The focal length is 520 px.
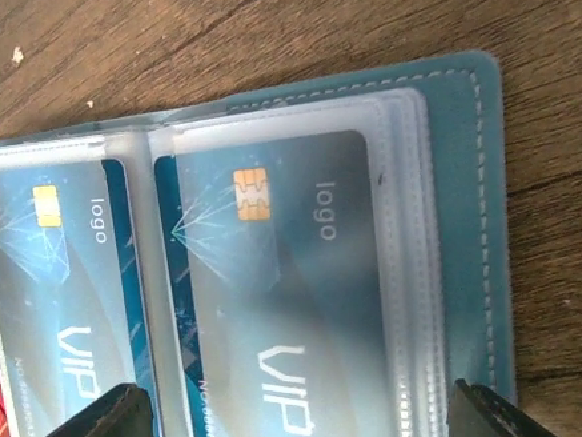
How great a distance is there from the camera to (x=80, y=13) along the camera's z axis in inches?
5.73

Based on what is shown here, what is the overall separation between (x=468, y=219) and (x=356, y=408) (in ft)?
0.140

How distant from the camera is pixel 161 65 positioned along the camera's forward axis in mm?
134

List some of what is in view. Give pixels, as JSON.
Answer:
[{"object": "clear sleeves", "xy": [421, 308]}]

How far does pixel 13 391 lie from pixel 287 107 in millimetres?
120

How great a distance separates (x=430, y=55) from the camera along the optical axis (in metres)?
0.101

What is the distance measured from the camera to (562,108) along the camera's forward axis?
3.60 inches

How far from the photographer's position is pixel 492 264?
0.325 feet

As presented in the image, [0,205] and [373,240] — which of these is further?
[0,205]

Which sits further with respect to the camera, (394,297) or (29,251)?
(29,251)

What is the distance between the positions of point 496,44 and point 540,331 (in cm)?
5.4

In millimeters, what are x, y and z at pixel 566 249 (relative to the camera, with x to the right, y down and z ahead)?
(50, 6, 94)

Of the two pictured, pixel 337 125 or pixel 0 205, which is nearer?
pixel 337 125

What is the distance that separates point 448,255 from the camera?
99mm

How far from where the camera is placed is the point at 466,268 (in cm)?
9.9

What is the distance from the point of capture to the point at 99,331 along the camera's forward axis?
0.428ft

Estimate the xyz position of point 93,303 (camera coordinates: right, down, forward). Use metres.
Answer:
(-0.050, 0.021, 0.130)
